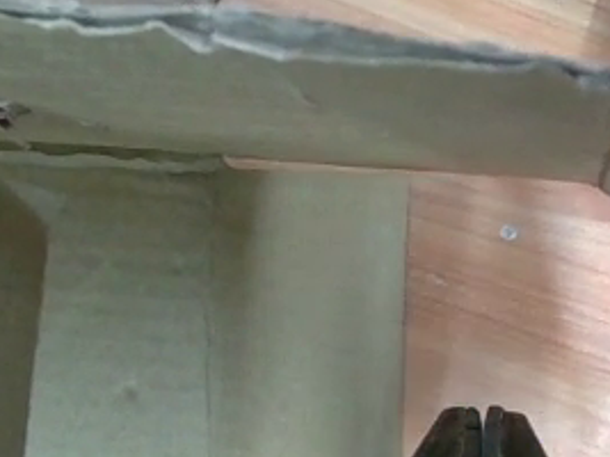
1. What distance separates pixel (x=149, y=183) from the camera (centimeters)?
18.4 centimeters
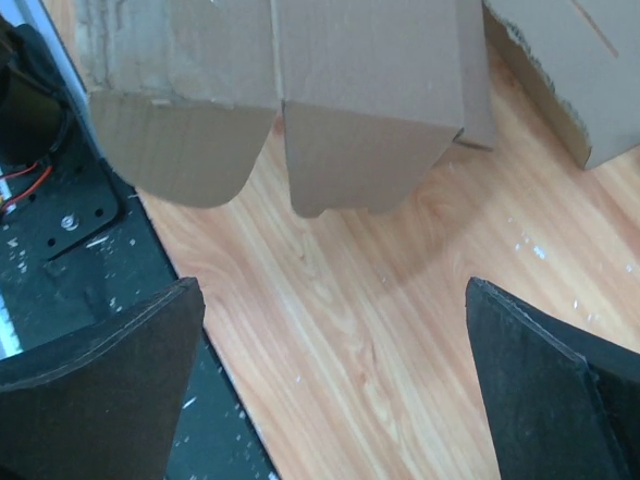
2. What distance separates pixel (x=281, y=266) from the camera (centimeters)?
31.7 centimeters
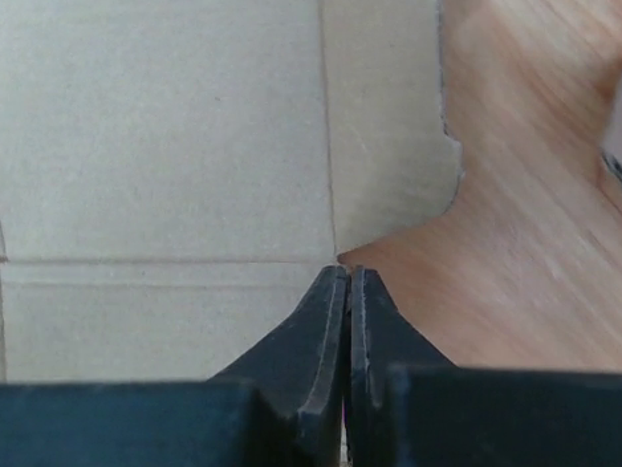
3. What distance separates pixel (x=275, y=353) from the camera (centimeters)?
9.0 centimeters
